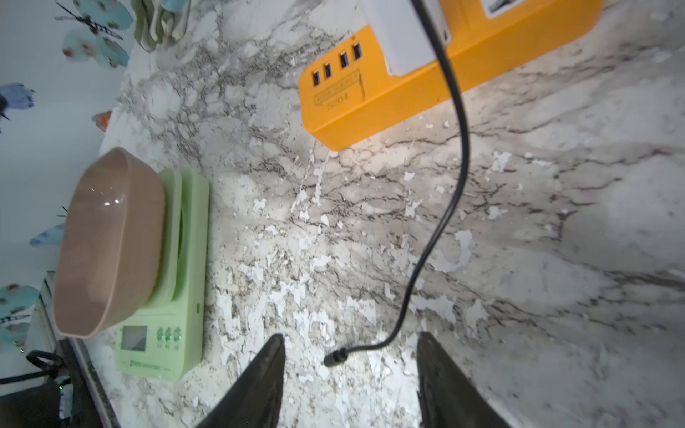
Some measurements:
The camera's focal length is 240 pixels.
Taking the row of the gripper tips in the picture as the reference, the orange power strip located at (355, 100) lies above it.
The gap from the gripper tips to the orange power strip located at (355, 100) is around 12 centimetres.
